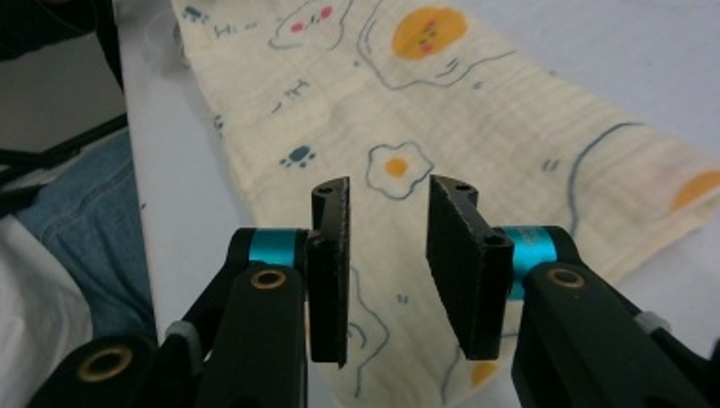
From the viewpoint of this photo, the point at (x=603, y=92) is seventeen centimetres away.
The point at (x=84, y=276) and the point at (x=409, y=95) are twenty-eight centimetres apart.
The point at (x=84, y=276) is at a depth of thirty-one centimetres.
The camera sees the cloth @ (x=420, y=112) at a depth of nineteen centimetres.
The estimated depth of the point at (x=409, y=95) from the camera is twenty centimetres.
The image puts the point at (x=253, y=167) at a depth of twenty centimetres.
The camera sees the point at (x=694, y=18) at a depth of eighteen centimetres.
